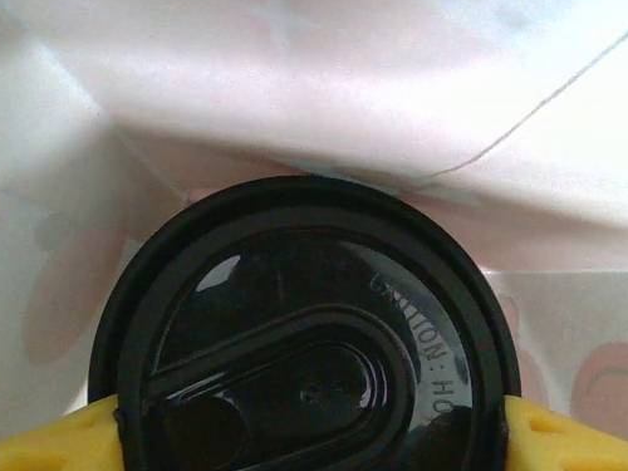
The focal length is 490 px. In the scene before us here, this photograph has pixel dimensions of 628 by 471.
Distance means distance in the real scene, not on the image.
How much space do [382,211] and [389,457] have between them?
4.7cm

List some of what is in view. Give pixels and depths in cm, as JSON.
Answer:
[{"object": "takeout coffee", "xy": [304, 377], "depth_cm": 8.7}]

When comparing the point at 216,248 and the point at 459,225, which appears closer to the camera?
the point at 216,248

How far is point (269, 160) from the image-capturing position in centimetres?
11.5

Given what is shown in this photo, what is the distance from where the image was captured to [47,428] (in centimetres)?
7.6

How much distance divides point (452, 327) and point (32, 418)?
9.2cm

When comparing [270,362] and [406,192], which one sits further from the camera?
[406,192]

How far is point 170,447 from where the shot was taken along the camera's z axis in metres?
0.082

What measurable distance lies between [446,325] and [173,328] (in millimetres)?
52

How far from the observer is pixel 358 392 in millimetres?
88

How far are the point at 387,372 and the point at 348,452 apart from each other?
0.016 metres

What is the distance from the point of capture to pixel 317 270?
9.5cm

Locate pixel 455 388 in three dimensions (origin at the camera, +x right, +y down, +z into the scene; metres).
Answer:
(0.026, 0.029, 0.091)

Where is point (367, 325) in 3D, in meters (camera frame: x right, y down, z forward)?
(0.010, 0.016, 0.088)

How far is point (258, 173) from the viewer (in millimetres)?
125

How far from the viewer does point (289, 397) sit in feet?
0.283

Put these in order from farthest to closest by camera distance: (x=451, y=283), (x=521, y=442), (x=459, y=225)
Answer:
(x=459, y=225), (x=451, y=283), (x=521, y=442)

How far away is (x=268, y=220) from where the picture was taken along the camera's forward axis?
0.313 feet
